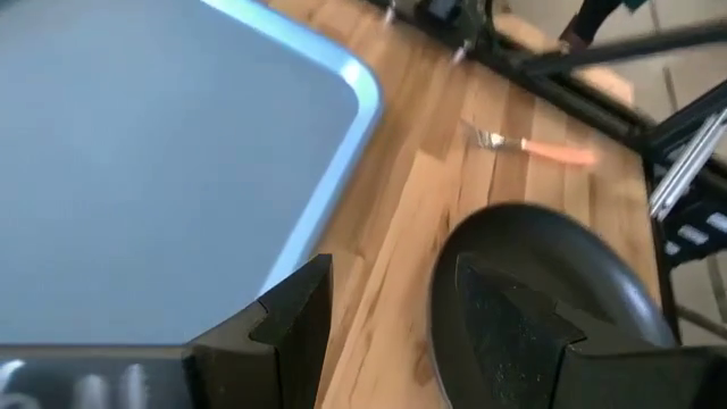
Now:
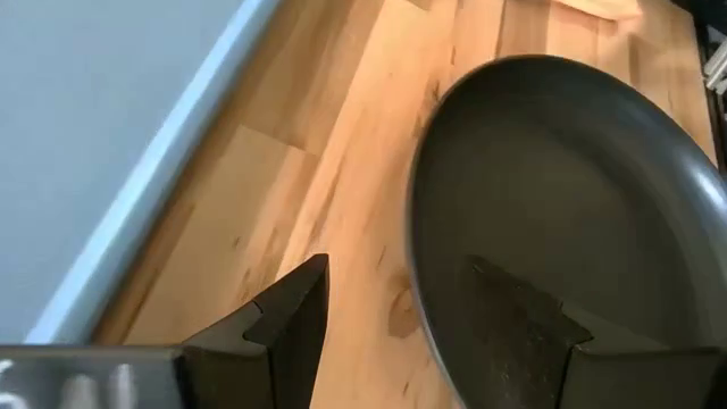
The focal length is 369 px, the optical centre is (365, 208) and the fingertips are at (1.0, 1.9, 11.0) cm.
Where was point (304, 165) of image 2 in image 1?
[365, 268]
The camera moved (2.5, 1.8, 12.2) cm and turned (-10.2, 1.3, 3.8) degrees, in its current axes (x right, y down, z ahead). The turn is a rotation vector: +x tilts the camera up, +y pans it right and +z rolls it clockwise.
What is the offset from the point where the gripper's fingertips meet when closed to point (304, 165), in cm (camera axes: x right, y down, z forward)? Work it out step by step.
Match in image 1: (365, 268)
Lens distortion: small
Corrected for the turn = (365, 268) rotated by (10.2, -1.3, -3.8) degrees = (358, 202)
Parallax in x = 358 − 304 = 54 px
Pixels from centre = 358 − 365 = -7 px
Depth = (focal length × move right − pixels from centre × move ahead) / parallax = (369 × 2.5 − (-7) × 12.2) / 54 = (922.5 − (-85.4)) / 54 = 1007.9 / 54 = 18.7 cm
Right of the camera = (x − centre x) × depth / focal length = (304 − 365) × 18.7 / 369 = -3.1 cm
Down from the camera = (y − centre y) × depth / focal length = (165 − 208) × 18.7 / 369 = -2.2 cm
Offset = (right, down, depth) − fingertips = (-3.1, -2.2, 18.7) − (1.0, 1.9, 11.0) = (-4.1, -4.1, 7.7) cm
Between the fingers? no
